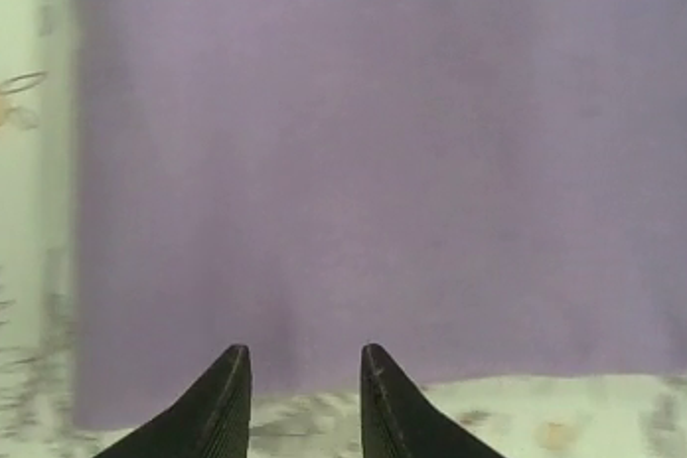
| the lavender cloth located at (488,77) ahead of fingertips along the gripper's axis (inches) | 4 |
| required lateral move for the lavender cloth | right |
